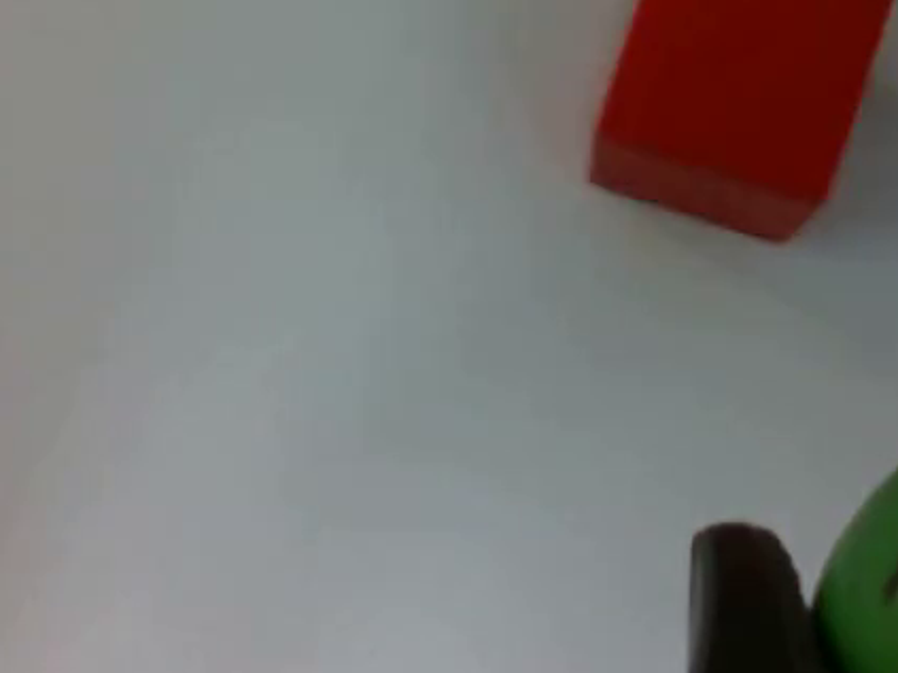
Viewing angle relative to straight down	7 degrees
